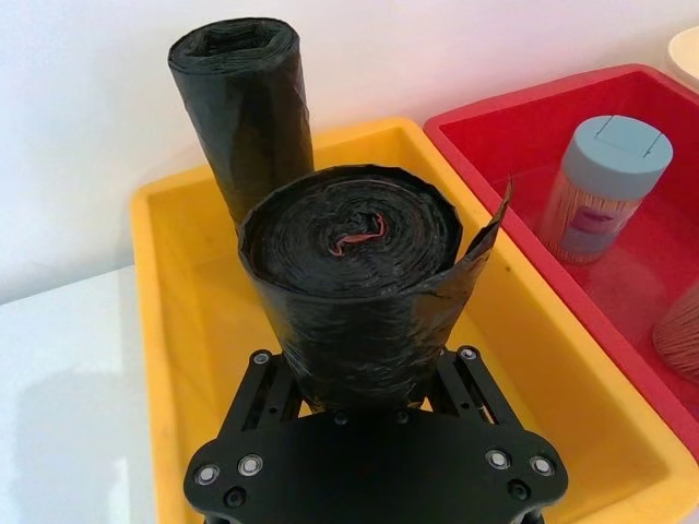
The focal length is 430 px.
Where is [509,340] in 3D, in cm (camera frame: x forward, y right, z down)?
(22.2, 8.3, 4.0)

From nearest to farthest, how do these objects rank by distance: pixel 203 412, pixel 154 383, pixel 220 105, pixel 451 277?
pixel 451 277 < pixel 220 105 < pixel 154 383 < pixel 203 412

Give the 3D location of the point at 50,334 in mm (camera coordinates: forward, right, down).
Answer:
(276, -193, 46)

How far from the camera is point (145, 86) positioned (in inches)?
8.93

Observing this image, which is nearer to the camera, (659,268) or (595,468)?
(595,468)

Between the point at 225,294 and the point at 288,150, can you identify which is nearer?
the point at 288,150

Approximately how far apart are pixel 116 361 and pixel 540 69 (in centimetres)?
36.2

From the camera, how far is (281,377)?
0.14 metres

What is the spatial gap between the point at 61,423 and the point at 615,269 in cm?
35.0

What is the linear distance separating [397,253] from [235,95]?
3.56 inches

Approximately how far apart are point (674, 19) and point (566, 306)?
312mm

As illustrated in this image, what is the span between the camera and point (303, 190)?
117mm

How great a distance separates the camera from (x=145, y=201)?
0.24 m

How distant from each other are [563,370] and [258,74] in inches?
6.74

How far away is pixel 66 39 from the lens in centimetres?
19.8

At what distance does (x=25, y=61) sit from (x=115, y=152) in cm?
6.0

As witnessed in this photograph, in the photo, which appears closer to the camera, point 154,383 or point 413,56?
point 154,383

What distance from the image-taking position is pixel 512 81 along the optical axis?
12.70 inches

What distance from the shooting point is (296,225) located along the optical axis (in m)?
0.11

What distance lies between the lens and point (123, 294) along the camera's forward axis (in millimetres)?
294

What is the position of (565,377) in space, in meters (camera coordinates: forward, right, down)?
(0.185, 0.094, 0.049)

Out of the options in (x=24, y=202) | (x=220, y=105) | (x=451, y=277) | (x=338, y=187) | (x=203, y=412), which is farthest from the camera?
(x=24, y=202)

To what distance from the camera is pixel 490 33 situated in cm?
28.5
